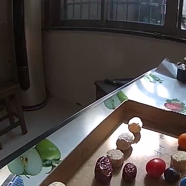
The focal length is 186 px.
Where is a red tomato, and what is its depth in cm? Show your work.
Pixel: (154, 167)
Edge pixels: (150, 178), (160, 158)
Apparent span = sqrt((160 - 150)^2 + (178 - 158)^2) = 22 px
Physical span ≈ 3.3 cm
Distance = focal length * physical span / apparent span = 186 * 3.3 / 22 = 27.9 cm
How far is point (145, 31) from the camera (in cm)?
137.4
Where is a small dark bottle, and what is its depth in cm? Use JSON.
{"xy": [184, 71], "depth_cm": 64.7}
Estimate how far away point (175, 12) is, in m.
1.221
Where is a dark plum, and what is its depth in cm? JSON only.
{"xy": [171, 174], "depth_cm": 25.1}
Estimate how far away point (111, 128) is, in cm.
37.2
